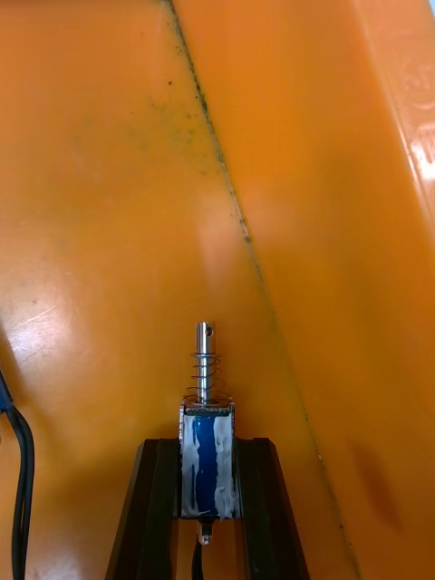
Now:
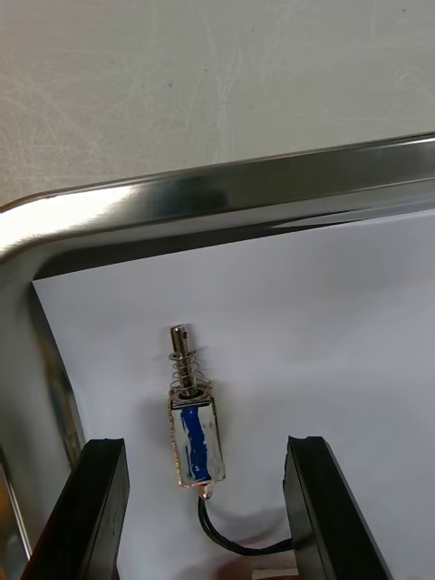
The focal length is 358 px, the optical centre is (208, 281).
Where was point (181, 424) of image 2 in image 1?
moved
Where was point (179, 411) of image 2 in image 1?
moved
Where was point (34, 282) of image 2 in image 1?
out of view
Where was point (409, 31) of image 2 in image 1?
out of view
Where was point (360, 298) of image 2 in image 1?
out of view
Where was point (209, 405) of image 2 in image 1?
moved
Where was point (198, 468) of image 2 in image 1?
moved
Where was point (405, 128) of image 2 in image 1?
out of view
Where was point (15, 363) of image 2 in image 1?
out of view
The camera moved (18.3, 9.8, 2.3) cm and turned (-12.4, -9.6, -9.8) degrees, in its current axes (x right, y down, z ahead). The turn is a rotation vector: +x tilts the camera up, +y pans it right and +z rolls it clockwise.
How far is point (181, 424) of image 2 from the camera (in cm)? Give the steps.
In image 1: it moved, so can't triangulate
Depth by eye ≈ 11.5 cm
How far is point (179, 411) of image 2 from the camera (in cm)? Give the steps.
In image 1: it moved, so can't triangulate
Depth by eye ≈ 11.5 cm
